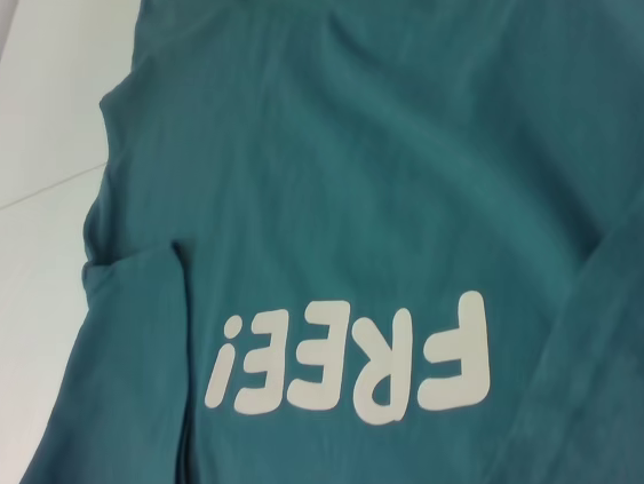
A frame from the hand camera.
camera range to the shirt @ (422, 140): 33.5 centimeters
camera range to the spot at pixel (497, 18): 33.2 centimeters
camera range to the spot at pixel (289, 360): 35.2 centimeters
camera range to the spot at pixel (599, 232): 25.8 centimeters
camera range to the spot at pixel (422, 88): 34.7 centimeters
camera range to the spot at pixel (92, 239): 52.4 centimeters
